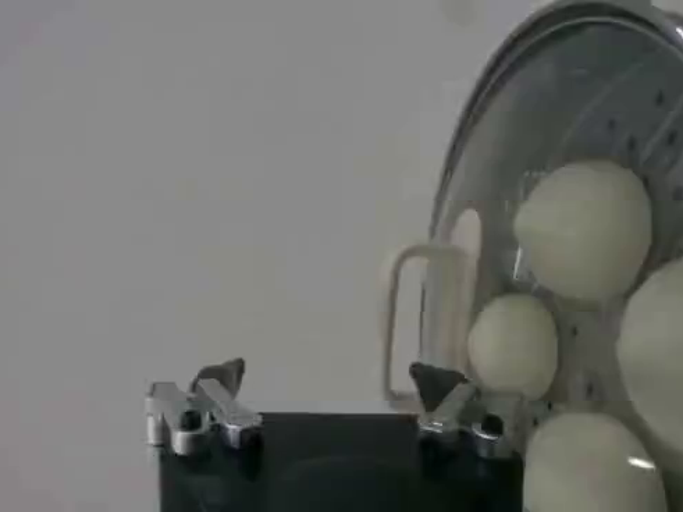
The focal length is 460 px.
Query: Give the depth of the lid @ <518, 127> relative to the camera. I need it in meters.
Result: It's 0.292 meters away.
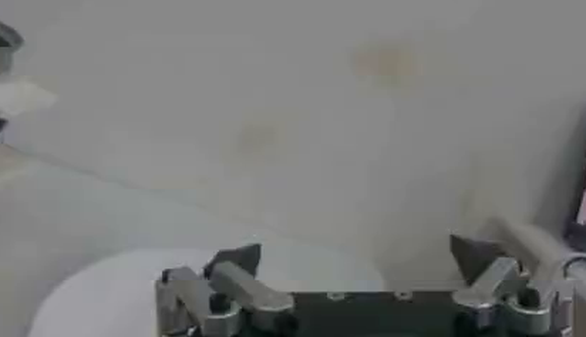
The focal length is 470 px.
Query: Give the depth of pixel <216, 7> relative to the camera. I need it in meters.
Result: It's 0.681 meters away.
